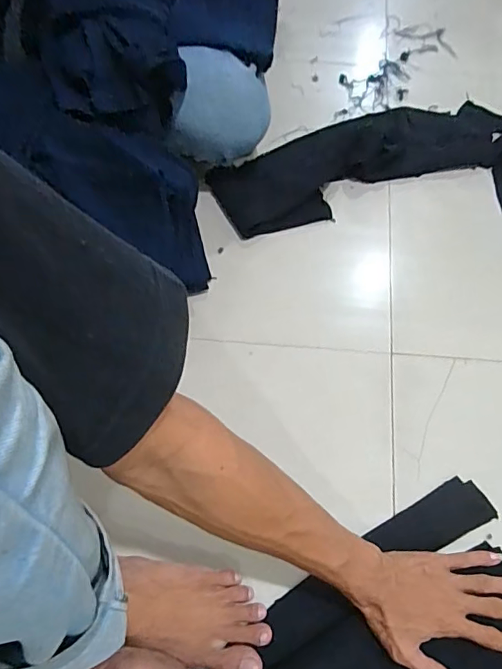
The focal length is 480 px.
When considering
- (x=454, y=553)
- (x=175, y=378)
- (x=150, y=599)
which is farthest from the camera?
(x=454, y=553)

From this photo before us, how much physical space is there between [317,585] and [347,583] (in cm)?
8.5

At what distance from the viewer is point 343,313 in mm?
628

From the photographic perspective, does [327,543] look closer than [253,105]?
Yes

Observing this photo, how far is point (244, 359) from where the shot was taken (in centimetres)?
59.9

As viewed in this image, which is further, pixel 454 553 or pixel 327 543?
pixel 454 553

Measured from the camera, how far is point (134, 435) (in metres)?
0.236

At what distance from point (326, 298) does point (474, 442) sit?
0.862ft

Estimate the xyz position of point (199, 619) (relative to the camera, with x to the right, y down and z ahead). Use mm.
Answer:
(-46, 260, 395)

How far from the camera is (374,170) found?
30.39 inches

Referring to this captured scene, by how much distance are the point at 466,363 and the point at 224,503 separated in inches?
15.98

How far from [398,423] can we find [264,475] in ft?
0.903

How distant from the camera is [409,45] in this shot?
0.999m

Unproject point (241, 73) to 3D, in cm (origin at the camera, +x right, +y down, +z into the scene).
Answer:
(-0.4, -30.6, 68.1)

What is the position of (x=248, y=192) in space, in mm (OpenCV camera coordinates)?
(5, -187, 755)

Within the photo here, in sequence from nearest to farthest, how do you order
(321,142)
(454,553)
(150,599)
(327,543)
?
(327,543)
(150,599)
(454,553)
(321,142)

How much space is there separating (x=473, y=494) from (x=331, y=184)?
488 mm

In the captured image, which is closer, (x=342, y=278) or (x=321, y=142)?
(x=342, y=278)

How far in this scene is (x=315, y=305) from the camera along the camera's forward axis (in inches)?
25.43

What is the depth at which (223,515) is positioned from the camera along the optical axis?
11.81 inches

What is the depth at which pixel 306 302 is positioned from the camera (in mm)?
652

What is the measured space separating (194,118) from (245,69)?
86 mm

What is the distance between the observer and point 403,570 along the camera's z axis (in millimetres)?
401
